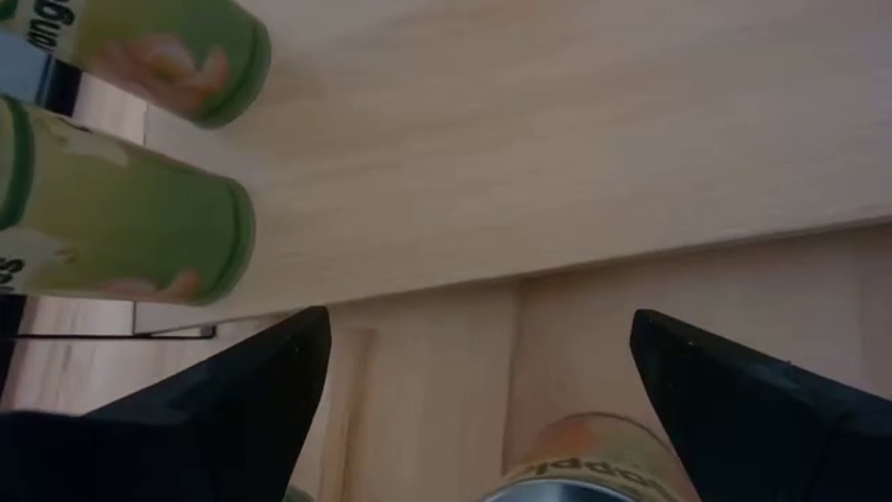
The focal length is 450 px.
What does the arm have to do, in the gripper's frame, to bring its fingertips to the can at (128, 225), in centimetres? A rough figure will do.
left: 13 cm; up: 1 cm; forward: 6 cm

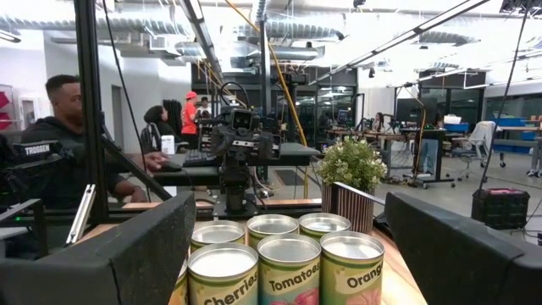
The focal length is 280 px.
What does the arm have to do, in the gripper's frame, to bring its fingertips to the tan-sided can at (352, 250), in centimetres? A rough figure will do.
right: 8 cm; down: 14 cm; forward: 14 cm

